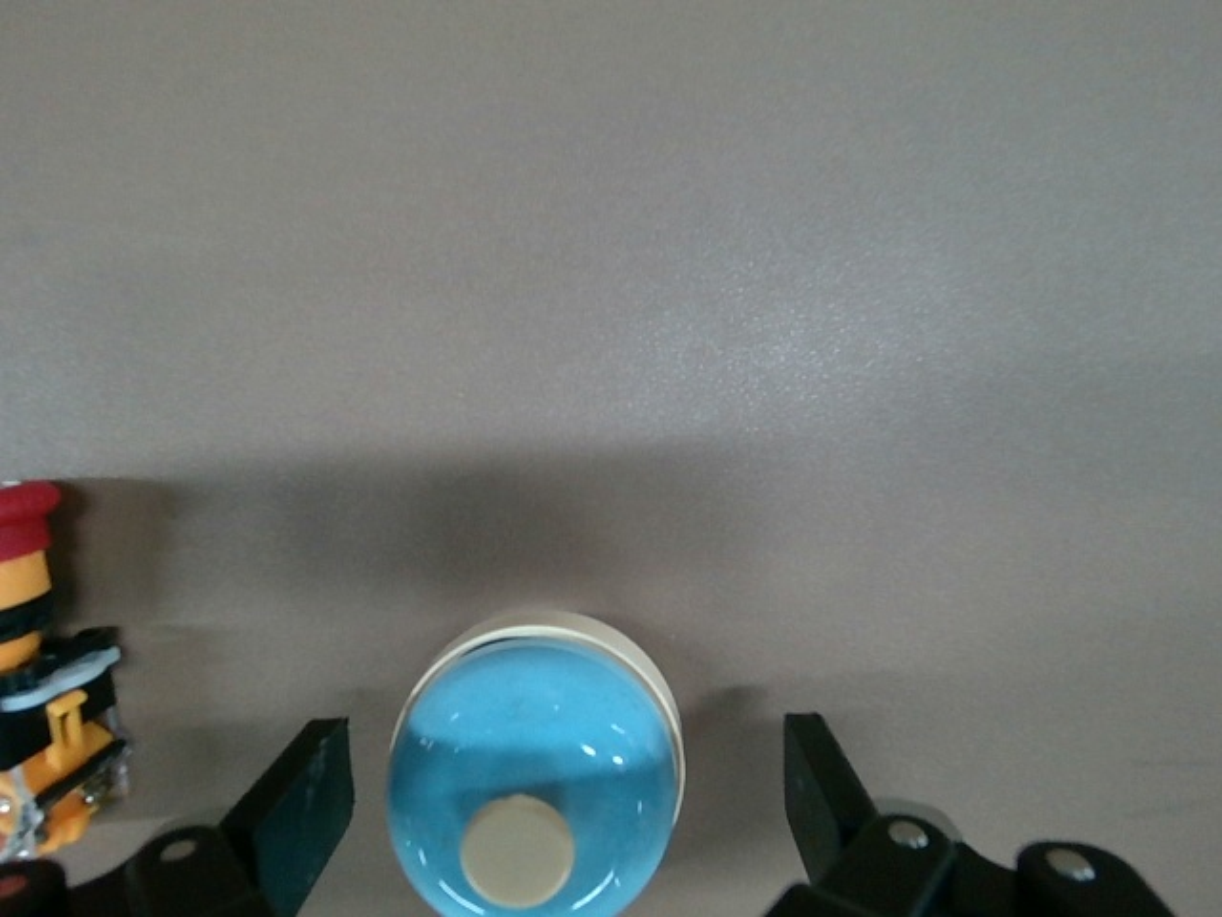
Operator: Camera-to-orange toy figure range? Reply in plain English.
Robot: In this image, the depth of the orange toy figure is roughly 15.1 centimetres.
